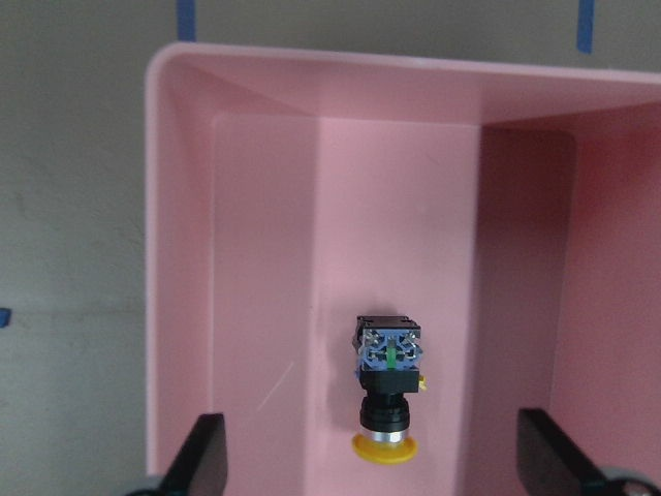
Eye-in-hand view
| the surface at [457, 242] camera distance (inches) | 11.7 |
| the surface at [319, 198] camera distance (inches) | 11.2 |
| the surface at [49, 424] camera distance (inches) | 11.2 |
